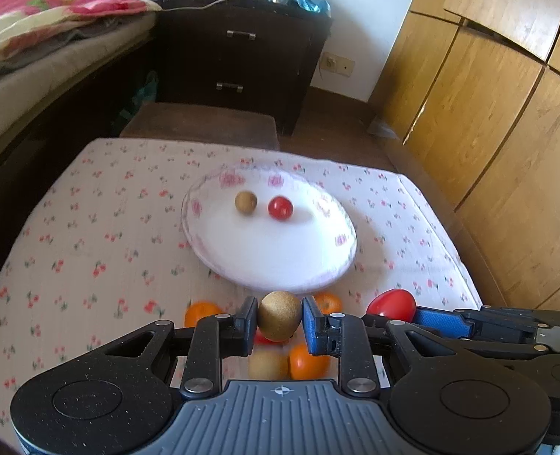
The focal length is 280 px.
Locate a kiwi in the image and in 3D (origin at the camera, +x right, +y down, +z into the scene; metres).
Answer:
[280,315], at (0.000, 0.046, 0.141)

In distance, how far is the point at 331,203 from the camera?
0.34m

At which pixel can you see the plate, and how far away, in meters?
(342,248), 0.291 meters

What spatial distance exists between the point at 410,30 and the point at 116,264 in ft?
4.69

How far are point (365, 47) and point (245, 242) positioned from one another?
1.34 meters

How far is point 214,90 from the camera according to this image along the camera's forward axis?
34.59 inches

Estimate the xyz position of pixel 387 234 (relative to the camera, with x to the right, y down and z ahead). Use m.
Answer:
(0.151, 0.009, 0.368)

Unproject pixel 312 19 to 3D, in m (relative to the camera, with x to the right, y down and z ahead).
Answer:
(0.106, -0.696, 0.724)

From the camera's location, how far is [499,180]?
0.61m

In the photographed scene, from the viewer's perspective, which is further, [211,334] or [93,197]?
[93,197]

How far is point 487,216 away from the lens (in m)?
0.66

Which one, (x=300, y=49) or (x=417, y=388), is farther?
(x=300, y=49)

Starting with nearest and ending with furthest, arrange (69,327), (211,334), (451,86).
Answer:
(211,334) → (69,327) → (451,86)

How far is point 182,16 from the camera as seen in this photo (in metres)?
0.66

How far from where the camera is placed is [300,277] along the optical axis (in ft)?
0.89

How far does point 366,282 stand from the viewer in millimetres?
296

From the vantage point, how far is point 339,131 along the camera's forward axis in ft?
4.08

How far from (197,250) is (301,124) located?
107.4 centimetres

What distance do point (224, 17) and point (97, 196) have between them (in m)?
0.76

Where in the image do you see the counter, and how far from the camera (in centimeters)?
(98, 219), 25.9 centimeters
